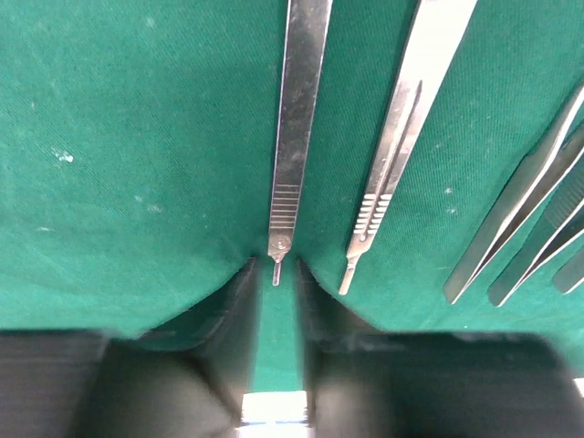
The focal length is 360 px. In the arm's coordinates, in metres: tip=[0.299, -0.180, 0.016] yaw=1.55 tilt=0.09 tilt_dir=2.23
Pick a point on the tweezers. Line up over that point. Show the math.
Tweezers: pixel (558, 227)
Going straight down, the gripper lands at: (278, 264)
Gap right in the image ≈ 0.103 m
Gap up in the image ≈ 0.025 m
Image right, in the arm's axes = (cos(yaw), sin(yaw)) = (cos(1.55), sin(1.55)) = (0.021, 1.000)
Image up, in the arm's axes = (-sin(yaw), cos(yaw)) = (-1.000, 0.021)
Move = gap right · image right + gap up · image up = 0.103 · (0.021, 1.000) + 0.025 · (-1.000, 0.021) = (-0.023, 0.104) m
New position = tip + move = (0.299, -0.180) + (-0.023, 0.104) = (0.276, -0.076) m
Distance to move = √((-0.023)² + 0.104²) = 0.107 m
Lined up to begin with (within 0.02 m)? 0.107 ≥ 0.02, so no
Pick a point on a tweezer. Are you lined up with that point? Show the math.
Tweezer: pixel (542, 169)
Going straight down, the gripper lands at: (278, 264)
Gap right in the image ≈ 0.083 m
Gap up in the image ≈ 0.053 m
Image right, in the arm's axes = (cos(yaw), sin(yaw)) = (cos(1.55), sin(1.55)) = (0.021, 1.000)
Image up, in the arm's axes = (-sin(yaw), cos(yaw)) = (-1.000, 0.021)
Move = gap right · image right + gap up · image up = 0.083 · (0.021, 1.000) + 0.053 · (-1.000, 0.021) = (-0.051, 0.084) m
New position = tip + move = (0.299, -0.180) + (-0.051, 0.084) = (0.248, -0.096) m
Distance to move = √((-0.051)² + 0.084²) = 0.098 m
Lined up (within 0.02 m)? 0.098 ≥ 0.02, so no
